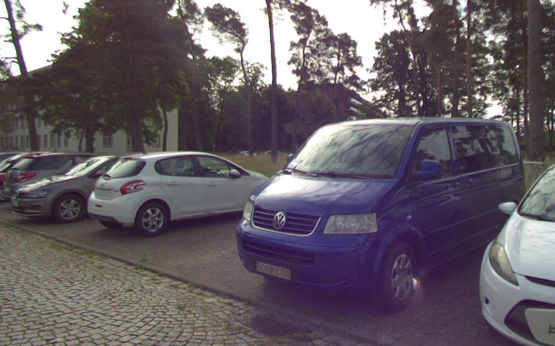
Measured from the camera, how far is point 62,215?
1062cm

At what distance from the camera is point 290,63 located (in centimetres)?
6891

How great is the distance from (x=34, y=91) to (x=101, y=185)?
1921 centimetres

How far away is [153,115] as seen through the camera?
3948 centimetres

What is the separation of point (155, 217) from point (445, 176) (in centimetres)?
578

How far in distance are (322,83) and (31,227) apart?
189 feet

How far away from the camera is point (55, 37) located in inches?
1919

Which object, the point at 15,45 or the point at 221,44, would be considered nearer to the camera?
the point at 15,45

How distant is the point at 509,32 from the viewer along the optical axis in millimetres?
42573

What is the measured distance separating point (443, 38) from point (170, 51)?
28142 mm

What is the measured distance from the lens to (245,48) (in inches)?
2324

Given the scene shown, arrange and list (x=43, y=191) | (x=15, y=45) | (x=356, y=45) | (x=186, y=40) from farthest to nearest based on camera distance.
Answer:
1. (x=356, y=45)
2. (x=15, y=45)
3. (x=186, y=40)
4. (x=43, y=191)

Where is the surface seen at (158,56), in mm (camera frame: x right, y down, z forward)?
(-6721, -6473, 27423)

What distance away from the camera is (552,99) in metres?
51.9

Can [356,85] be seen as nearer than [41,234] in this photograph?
No

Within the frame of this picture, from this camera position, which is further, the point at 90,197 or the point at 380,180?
the point at 90,197

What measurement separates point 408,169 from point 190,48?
87.8ft

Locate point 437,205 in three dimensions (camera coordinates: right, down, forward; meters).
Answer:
(1.68, 0.33, 4.95)

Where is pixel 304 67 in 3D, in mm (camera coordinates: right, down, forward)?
(3830, -14492, 66504)

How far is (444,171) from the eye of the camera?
4710mm

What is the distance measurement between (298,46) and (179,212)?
61317 millimetres

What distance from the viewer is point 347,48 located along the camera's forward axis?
64415 millimetres

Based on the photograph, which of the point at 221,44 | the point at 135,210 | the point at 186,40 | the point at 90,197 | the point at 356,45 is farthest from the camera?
the point at 356,45
